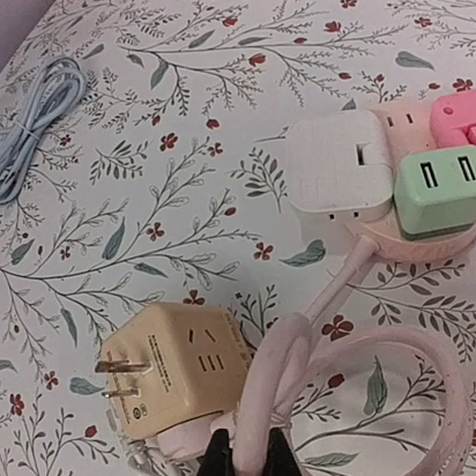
Which image direction, left or right, takes a centred tool away from the white plug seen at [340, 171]?
Answer:
Left.
Which way, right or left, should the view swing so the shot moves off the white plug and onto the beige cube socket?
Answer:
Left.
If your eyes travel up the frame, which of the white plug or the beige cube socket is the final one they meet?
Answer:
The white plug.
